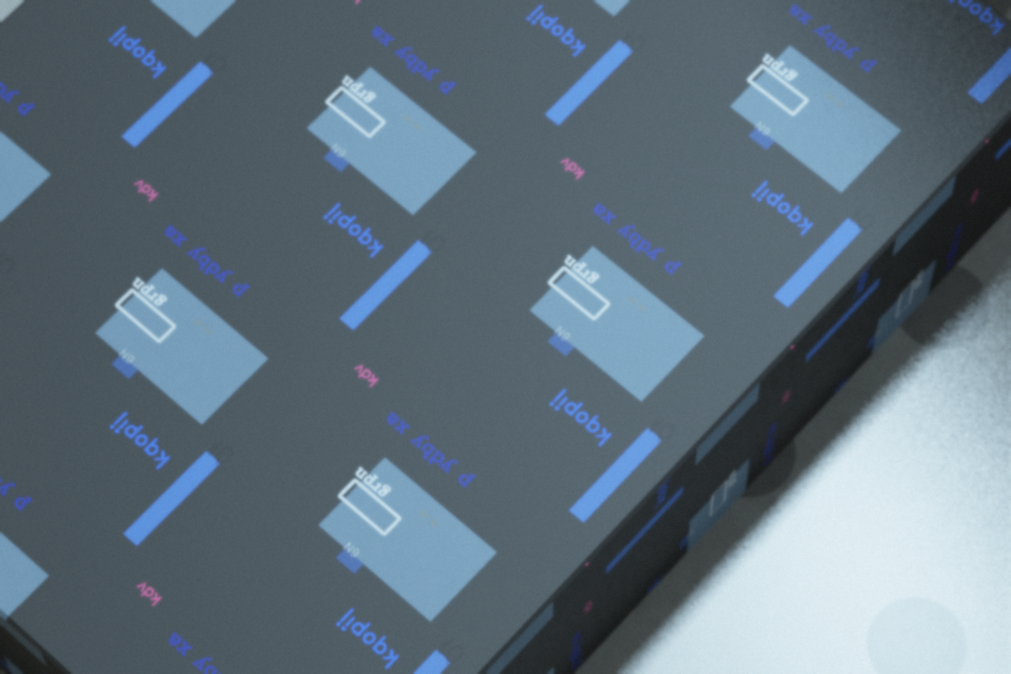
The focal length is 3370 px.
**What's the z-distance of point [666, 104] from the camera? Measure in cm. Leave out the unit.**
63.2

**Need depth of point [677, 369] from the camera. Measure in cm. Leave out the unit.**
61.0

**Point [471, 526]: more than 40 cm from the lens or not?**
Yep

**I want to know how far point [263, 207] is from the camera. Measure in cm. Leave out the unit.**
62.4

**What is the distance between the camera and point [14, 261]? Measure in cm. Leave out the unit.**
62.1

